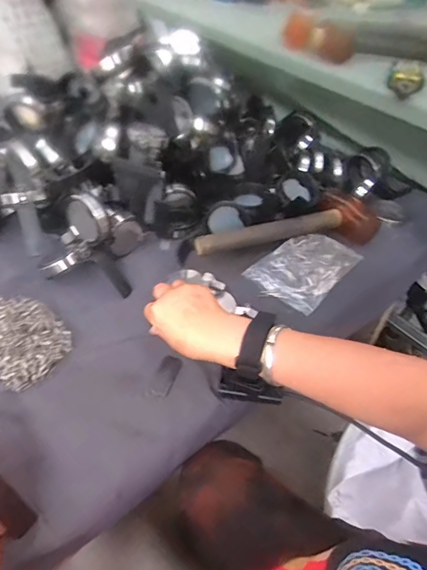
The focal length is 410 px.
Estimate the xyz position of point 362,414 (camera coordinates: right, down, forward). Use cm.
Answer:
(13.7, 11.9, 37.4)

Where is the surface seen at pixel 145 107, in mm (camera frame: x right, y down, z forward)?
(-97, -253, 580)

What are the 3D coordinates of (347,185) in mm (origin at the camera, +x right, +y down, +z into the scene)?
(248, -184, 757)

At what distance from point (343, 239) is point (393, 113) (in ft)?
0.67

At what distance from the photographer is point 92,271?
56.5 centimetres

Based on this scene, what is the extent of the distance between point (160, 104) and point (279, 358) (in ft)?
1.36

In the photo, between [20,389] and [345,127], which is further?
[345,127]

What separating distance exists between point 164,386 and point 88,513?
0.14 metres

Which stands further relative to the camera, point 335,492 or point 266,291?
point 335,492

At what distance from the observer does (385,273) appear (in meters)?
0.70

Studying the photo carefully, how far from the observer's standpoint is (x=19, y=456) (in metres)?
0.38

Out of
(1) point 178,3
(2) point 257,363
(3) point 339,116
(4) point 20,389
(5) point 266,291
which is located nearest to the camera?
(2) point 257,363

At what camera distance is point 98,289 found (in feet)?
1.82

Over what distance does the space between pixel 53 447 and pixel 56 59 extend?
7.401ft

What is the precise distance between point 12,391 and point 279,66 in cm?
73.2

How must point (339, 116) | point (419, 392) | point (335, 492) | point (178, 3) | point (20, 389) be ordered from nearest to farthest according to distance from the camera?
point (419, 392)
point (20, 389)
point (335, 492)
point (339, 116)
point (178, 3)

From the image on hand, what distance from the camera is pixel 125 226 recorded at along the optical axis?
62.9 cm

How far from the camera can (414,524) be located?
23.69 inches

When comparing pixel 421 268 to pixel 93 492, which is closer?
pixel 93 492

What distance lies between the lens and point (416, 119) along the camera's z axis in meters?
0.60

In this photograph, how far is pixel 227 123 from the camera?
2.378 feet

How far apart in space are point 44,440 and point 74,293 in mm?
210

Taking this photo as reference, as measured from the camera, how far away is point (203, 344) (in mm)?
422
